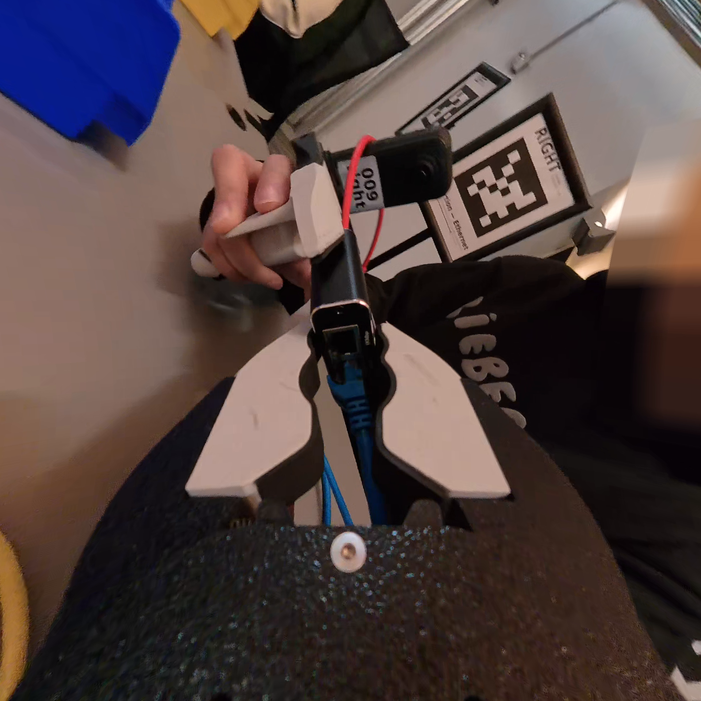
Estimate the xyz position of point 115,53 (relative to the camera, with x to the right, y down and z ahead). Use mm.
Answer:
(-116, -147, 146)

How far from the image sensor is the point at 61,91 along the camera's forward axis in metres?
0.16

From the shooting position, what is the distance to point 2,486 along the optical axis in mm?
108

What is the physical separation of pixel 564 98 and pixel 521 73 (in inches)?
18.16

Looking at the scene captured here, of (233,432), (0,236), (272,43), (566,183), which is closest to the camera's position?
(233,432)

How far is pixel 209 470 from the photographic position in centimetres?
6.6

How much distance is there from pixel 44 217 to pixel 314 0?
2.813ft

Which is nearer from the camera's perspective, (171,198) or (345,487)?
(171,198)

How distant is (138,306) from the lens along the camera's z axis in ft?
0.59

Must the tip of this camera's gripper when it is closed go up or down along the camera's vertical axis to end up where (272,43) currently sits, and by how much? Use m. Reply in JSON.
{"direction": "up", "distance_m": 0.694}

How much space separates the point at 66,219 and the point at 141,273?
42 millimetres

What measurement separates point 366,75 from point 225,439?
4081mm

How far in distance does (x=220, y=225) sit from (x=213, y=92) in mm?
368

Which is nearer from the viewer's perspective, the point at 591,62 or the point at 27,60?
the point at 27,60

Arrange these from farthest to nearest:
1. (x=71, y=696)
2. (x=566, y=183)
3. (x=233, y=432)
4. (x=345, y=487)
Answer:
(x=566, y=183) → (x=345, y=487) → (x=233, y=432) → (x=71, y=696)

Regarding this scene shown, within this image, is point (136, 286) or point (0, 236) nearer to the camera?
point (0, 236)

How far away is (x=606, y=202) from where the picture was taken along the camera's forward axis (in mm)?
2396

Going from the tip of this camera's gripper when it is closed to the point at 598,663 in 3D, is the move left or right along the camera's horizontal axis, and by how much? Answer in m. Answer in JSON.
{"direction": "right", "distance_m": 0.033}

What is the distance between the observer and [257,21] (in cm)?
64.3

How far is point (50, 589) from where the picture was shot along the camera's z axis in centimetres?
10.9

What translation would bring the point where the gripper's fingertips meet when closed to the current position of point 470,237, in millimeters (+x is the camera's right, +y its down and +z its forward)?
(286, -259, 557)

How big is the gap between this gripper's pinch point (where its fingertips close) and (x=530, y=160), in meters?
0.73

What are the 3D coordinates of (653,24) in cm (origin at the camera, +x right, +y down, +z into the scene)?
(220.2, -237.2, 213.8)

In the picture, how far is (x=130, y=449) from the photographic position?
5.81 inches

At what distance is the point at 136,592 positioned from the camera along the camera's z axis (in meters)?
0.04

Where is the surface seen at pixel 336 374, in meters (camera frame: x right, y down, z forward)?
(-0.005, 0.009, 0.113)

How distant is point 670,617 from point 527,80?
3.56 metres
